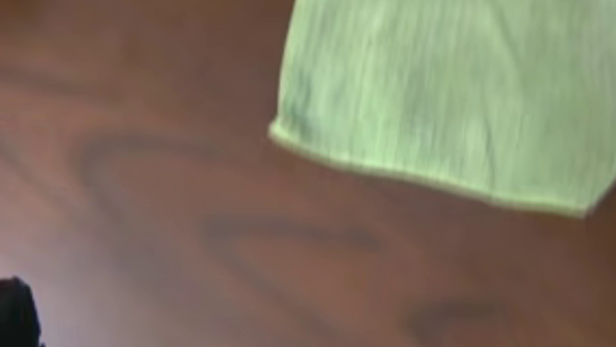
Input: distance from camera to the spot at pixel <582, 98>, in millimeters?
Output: Its depth is about 467 mm.
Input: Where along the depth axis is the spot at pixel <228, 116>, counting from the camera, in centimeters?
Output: Estimated at 47.1 cm.
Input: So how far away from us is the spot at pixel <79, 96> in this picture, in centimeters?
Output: Its depth is about 47.6 cm.
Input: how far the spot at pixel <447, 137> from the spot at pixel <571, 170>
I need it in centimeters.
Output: They're about 8.4 cm apart.
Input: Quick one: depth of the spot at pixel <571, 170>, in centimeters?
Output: Close to 45.6 cm.
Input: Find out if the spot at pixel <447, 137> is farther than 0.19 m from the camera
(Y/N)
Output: Y
